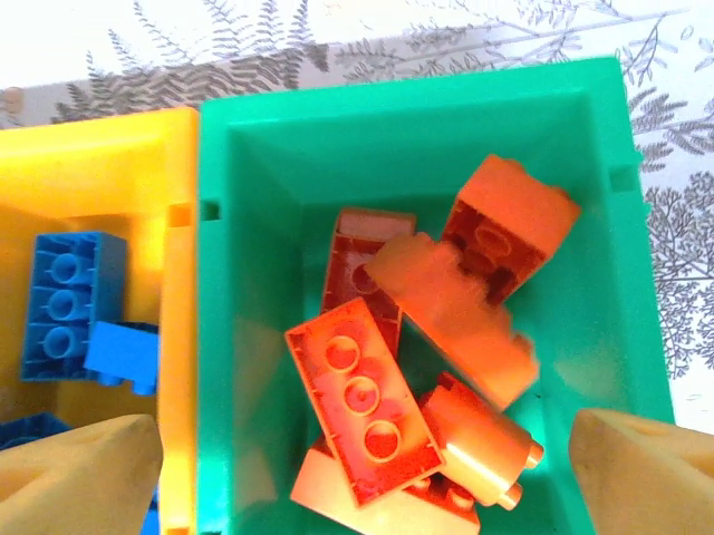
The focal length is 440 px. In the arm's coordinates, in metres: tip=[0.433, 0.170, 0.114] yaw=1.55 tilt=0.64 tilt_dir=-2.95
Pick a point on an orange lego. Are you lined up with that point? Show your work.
Orange lego: pixel (380, 439)
Spot straight below the gripper: (389, 402)
Offset right in the picture: about -0.003 m
Offset up in the picture: about -0.012 m
Picture right, in the arm's axes = (cos(yaw), sin(yaw)) = (cos(1.55), sin(1.55)) = (0.021, 1.000)
Picture up, in the arm's axes = (-sin(yaw), cos(yaw)) = (-1.000, 0.021)
Move = offset right * picture right + offset up * picture up = -0.003 * (0.021, 1.000) + (-0.012) * (-1.000, 0.021) = (0.012, -0.003) m
Goal = tip + move = (0.433, 0.170) + (0.012, -0.003) = (0.445, 0.167) m
Length of the move = sqrt(0.012^2 + (-0.003)^2) = 0.012 m
Lined up (within 0.02 m)? 0.012 < 0.02, so yes
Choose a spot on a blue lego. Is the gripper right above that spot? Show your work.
Blue lego: pixel (80, 266)
Spot straight below the gripper: (389, 402)
Offset right in the picture: about -0.134 m
Offset up in the picture: about 0.054 m
Picture right, in the arm's axes = (cos(yaw), sin(yaw)) = (cos(1.55), sin(1.55)) = (0.021, 1.000)
Picture up, in the arm's axes = (-sin(yaw), cos(yaw)) = (-1.000, 0.021)
Move = offset right * picture right + offset up * picture up = -0.134 * (0.021, 1.000) + 0.054 * (-1.000, 0.021) = (-0.057, -0.133) m
Goal = tip + move = (0.433, 0.170) + (-0.057, -0.133) = (0.376, 0.037) m
Length of the move = sqrt((-0.057)^2 + (-0.133)^2) = 0.145 m
Lined up (within 0.02 m)? 0.145 >= 0.02, so no
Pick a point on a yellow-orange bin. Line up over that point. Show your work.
Yellow-orange bin: pixel (115, 175)
Spot straight below the gripper: (389, 402)
Offset right in the picture: about -0.095 m
Offset up in the picture: about 0.080 m
Picture right, in the arm's axes = (cos(yaw), sin(yaw)) = (cos(1.55), sin(1.55)) = (0.021, 1.000)
Picture up, in the arm's axes = (-sin(yaw), cos(yaw)) = (-1.000, 0.021)
Move = offset right * picture right + offset up * picture up = -0.095 * (0.021, 1.000) + 0.080 * (-1.000, 0.021) = (-0.082, -0.093) m
Goal = tip + move = (0.433, 0.170) + (-0.082, -0.093) = (0.351, 0.077) m
Length of the move = sqrt((-0.082)^2 + (-0.093)^2) = 0.124 m
Lined up before the move (within 0.02 m)? 0.124 >= 0.02, so no
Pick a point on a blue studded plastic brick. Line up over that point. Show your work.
Blue studded plastic brick: pixel (40, 426)
Spot straight below the gripper: (389, 402)
Offset right in the picture: about -0.135 m
Offset up in the picture: about -0.011 m
Picture right, in the arm's axes = (cos(yaw), sin(yaw)) = (cos(1.55), sin(1.55)) = (0.021, 1.000)
Picture up, in the arm's axes = (-sin(yaw), cos(yaw)) = (-1.000, 0.021)
Move = offset right * picture right + offset up * picture up = -0.135 * (0.021, 1.000) + (-0.011) * (-1.000, 0.021) = (0.008, -0.135) m
Goal = tip + move = (0.433, 0.170) + (0.008, -0.135) = (0.441, 0.035) m
Length of the move = sqrt(0.008^2 + (-0.135)^2) = 0.135 m
Lined up before the move (within 0.02 m)? 0.135 >= 0.02, so no
